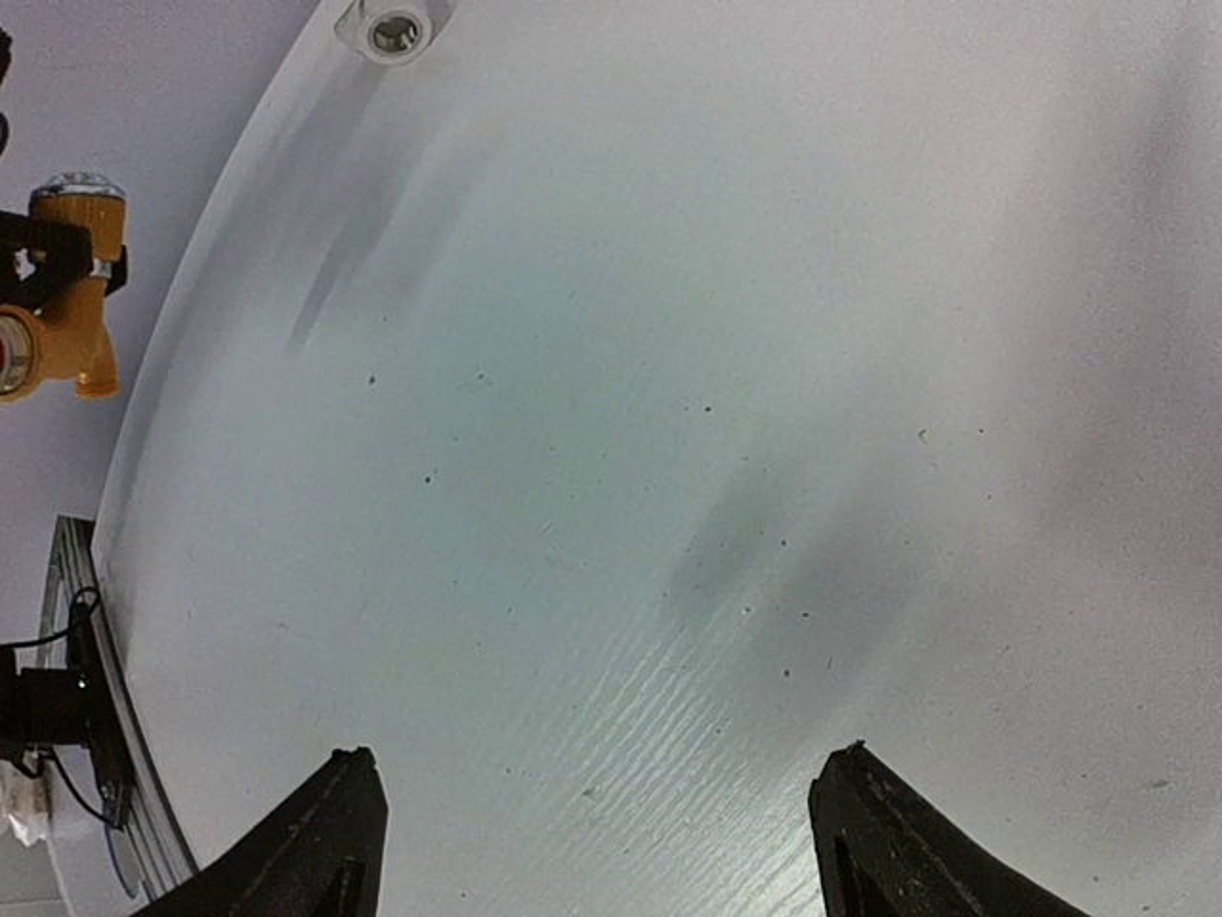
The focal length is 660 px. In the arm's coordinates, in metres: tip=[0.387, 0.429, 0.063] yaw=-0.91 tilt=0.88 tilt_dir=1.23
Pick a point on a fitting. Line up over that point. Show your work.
Fitting: pixel (396, 27)
Spot straight below the gripper: (754, 725)
Offset right in the image ≈ -0.148 m
Offset up in the image ≈ 0.309 m
Image right, in the arm's axes = (cos(yaw), sin(yaw)) = (cos(-0.91), sin(-0.91)) = (0.614, -0.790)
Image up, in the arm's axes = (-sin(yaw), cos(yaw)) = (0.790, 0.614)
Move = offset right × image right + offset up × image up = -0.148 × (0.614, -0.790) + 0.309 × (0.790, 0.614) = (0.153, 0.307) m
New position = tip + move = (0.387, 0.429) + (0.153, 0.307) = (0.540, 0.736) m
Length of the move = √(0.153² + 0.307²) = 0.343 m
Already lined up (within 0.02 m)? 0.343 ≥ 0.02, so no
